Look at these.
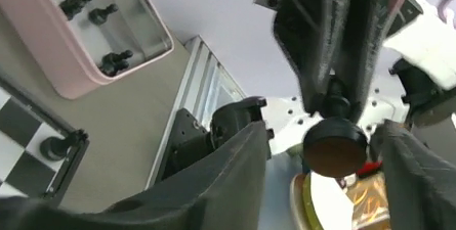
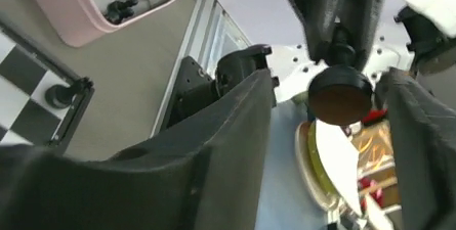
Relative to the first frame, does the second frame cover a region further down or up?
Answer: Down.
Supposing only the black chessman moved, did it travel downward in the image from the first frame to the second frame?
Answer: No.
